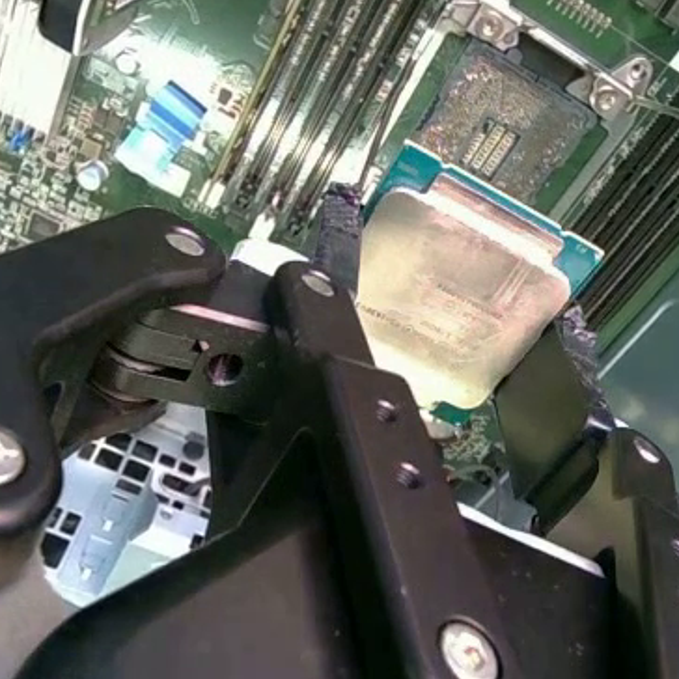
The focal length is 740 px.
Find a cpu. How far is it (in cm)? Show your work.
Position in the image: (469, 280)
Opposite edges: (361, 230), (532, 341)
Size in pixels = sqrt((532 - 361)^2 + (341 - 230)^2) = 204 px
Real size ≈ 4.2 cm
Distance from the camera = focal length * real size / size in pixels = 740 * 4.2 / 204 = 15.2 cm
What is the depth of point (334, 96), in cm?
24.9
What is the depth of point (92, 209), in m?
0.280
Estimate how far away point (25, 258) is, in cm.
8.5
